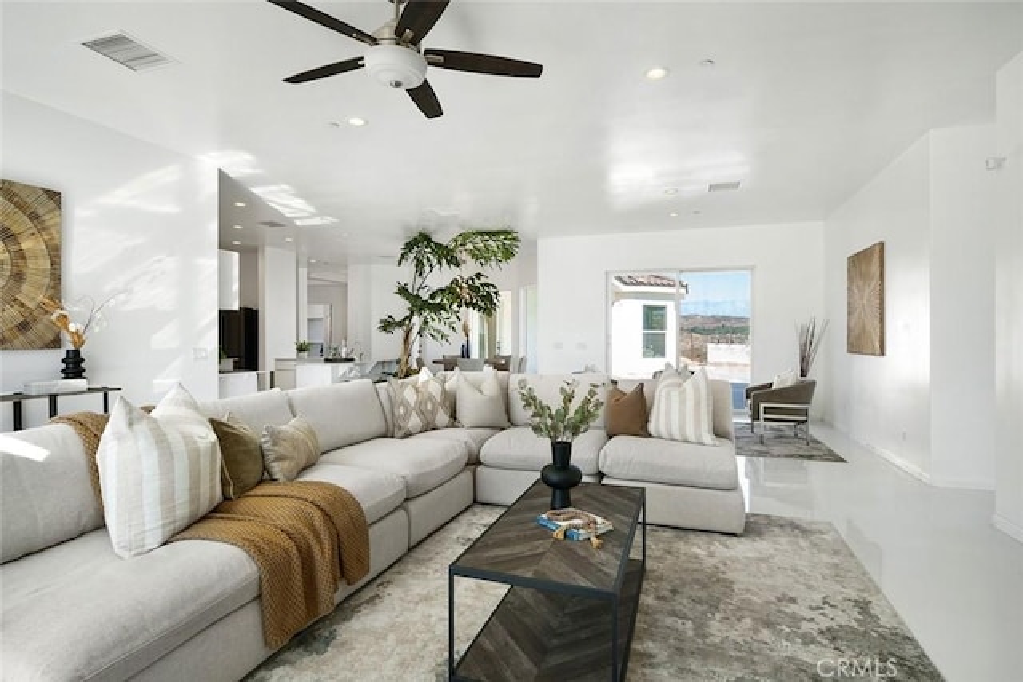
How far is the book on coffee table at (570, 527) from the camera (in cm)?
215.4
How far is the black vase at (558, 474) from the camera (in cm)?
248.0
